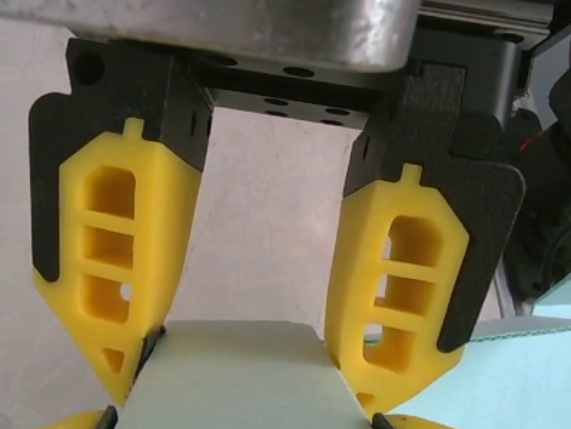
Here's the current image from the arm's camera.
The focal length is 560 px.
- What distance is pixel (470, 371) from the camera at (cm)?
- 17.1 centimetres
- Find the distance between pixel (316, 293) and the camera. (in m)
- 0.370 metres
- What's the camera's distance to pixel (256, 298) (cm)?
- 35.2 centimetres
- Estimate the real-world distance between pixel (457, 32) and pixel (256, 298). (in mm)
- 269 millimetres
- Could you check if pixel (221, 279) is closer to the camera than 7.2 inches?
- No
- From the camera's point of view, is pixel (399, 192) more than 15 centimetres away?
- No
